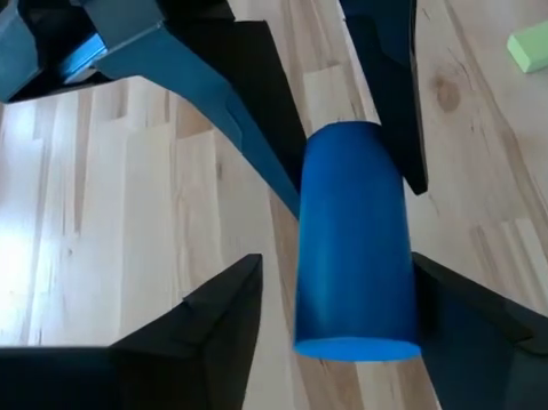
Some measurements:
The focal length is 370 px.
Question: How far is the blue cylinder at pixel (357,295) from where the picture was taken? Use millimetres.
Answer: 78 millimetres

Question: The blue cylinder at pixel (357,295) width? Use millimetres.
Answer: 26 millimetres

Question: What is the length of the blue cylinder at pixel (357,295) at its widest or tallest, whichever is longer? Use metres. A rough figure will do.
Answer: 0.06 metres

